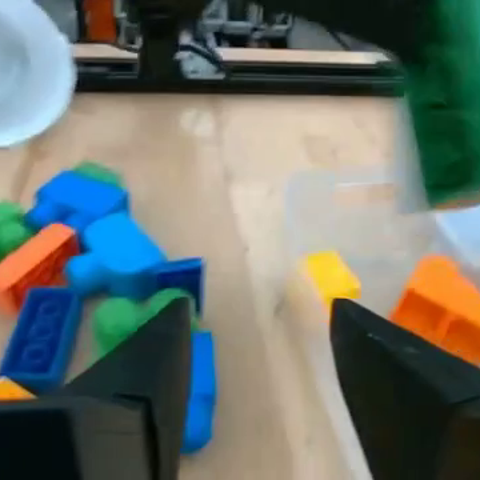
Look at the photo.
From the camera's view, can you rule out the orange block located at (31, 266) being to the left of the yellow block located at (334, 279)?
A: no
B: yes
A: no
If the image were wrongly displayed as its mirror image, which way would one look from the orange block located at (31, 266) to find the yellow block located at (334, 279), right or left?
A: left
B: right
A: left
